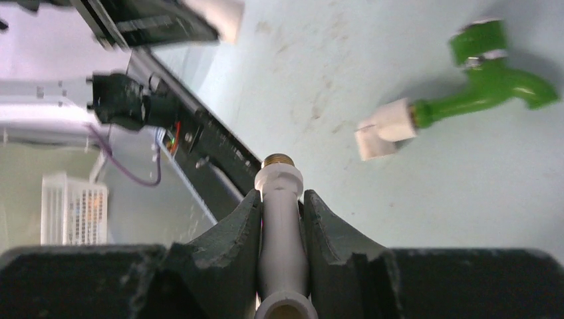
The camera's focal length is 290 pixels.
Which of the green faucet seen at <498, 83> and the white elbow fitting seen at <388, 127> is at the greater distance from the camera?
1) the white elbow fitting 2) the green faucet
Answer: 1
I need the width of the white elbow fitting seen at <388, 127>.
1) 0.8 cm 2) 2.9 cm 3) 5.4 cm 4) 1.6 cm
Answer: 3
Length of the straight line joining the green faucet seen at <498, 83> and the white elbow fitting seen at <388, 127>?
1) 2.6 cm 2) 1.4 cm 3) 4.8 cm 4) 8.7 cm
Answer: 4
